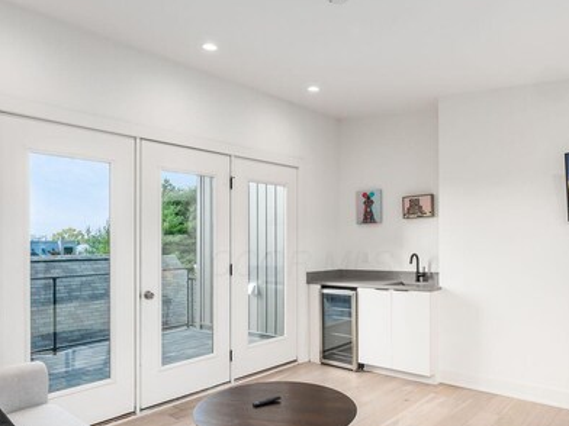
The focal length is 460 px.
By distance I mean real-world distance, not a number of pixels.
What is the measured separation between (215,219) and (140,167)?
779 mm

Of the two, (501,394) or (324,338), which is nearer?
(501,394)

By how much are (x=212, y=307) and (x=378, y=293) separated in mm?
1584

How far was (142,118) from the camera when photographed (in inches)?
138

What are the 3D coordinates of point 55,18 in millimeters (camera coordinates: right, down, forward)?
(-1419, -1198, 3088)

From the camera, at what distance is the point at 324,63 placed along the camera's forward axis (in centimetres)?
367

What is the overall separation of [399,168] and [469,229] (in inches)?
44.1

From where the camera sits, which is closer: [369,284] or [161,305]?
[161,305]

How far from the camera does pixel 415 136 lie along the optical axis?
4.88 metres

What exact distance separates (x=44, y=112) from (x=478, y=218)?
136 inches

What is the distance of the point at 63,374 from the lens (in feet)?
9.86

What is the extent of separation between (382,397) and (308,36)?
9.30 ft

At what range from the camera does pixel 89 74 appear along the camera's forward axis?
324cm

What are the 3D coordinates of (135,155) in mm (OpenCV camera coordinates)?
(-1068, -398, 3442)

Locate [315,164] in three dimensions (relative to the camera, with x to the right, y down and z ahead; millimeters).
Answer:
(338, -497, 4993)

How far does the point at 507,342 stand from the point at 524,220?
1.05 m

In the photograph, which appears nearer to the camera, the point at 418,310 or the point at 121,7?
the point at 121,7

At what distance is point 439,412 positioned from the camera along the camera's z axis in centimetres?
339

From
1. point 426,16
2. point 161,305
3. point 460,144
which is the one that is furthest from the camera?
point 460,144

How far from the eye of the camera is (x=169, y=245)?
3.62 metres

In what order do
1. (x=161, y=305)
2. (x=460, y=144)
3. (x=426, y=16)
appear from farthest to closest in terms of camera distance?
(x=460, y=144) → (x=161, y=305) → (x=426, y=16)

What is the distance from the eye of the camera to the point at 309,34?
3.18 metres

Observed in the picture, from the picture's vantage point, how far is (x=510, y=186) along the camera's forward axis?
12.9 feet
